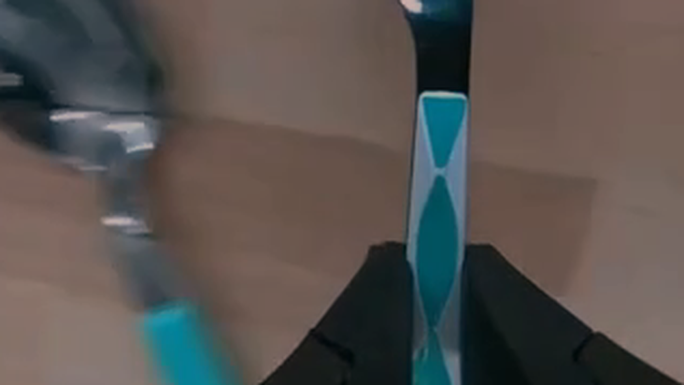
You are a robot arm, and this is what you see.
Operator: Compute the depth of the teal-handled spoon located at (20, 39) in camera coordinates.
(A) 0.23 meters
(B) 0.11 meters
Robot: (B)
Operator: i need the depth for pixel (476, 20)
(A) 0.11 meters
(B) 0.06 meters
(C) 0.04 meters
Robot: (A)
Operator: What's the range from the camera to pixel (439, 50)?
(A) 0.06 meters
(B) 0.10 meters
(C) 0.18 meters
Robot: (B)
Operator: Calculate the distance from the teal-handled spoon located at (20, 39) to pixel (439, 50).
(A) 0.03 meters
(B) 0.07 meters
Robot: (B)
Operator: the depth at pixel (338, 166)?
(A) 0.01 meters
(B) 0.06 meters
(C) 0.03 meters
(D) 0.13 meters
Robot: (D)
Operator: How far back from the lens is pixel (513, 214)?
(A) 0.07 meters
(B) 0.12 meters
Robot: (B)
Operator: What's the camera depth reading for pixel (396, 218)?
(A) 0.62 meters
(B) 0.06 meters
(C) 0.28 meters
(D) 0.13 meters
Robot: (D)
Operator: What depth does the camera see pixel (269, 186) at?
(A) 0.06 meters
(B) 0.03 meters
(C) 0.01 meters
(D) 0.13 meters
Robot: (D)
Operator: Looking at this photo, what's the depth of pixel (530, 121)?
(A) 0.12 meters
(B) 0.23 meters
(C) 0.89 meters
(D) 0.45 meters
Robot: (A)
